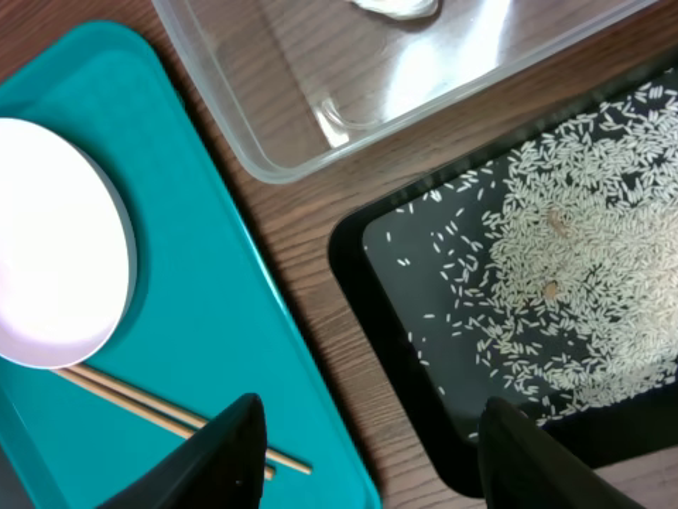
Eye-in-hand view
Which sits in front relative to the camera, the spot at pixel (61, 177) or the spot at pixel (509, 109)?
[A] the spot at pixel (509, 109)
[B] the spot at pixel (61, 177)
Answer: [A] the spot at pixel (509, 109)
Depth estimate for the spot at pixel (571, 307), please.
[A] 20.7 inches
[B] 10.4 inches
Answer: [B] 10.4 inches
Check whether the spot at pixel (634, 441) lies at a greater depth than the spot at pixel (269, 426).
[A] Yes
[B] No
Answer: [B] No
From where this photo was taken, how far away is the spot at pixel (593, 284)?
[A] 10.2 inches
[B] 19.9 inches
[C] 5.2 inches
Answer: [A] 10.2 inches
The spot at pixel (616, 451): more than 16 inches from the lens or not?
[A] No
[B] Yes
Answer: [A] No
